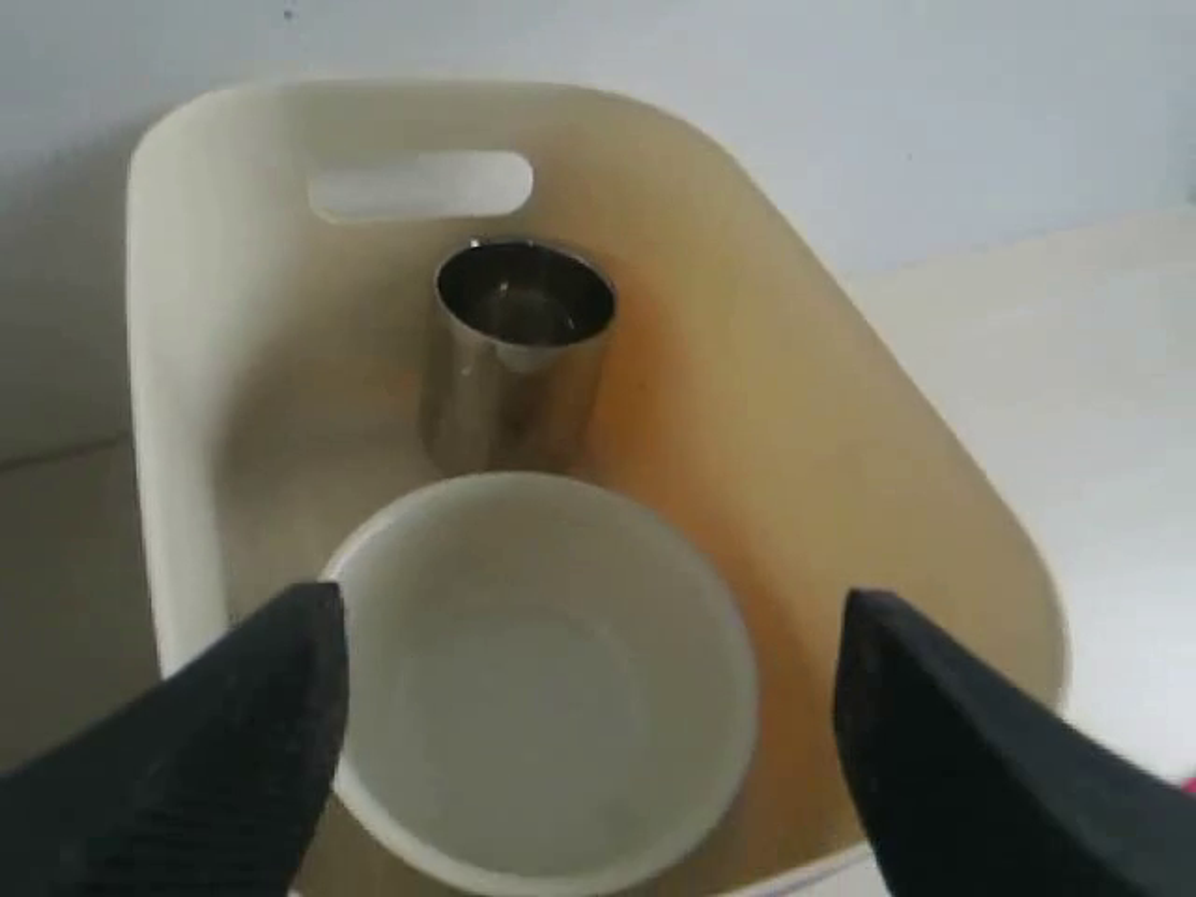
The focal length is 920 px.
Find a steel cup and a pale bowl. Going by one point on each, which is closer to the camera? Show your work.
Steel cup: at (514, 376), depth ≈ 31.4 cm
Pale bowl: at (544, 692), depth ≈ 27.5 cm
Comparison: 27.5 < 31.4
Answer: pale bowl
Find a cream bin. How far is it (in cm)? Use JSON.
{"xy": [189, 281], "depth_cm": 26.6}
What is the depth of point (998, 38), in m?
0.416
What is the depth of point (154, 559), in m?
0.162
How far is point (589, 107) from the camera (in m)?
0.316
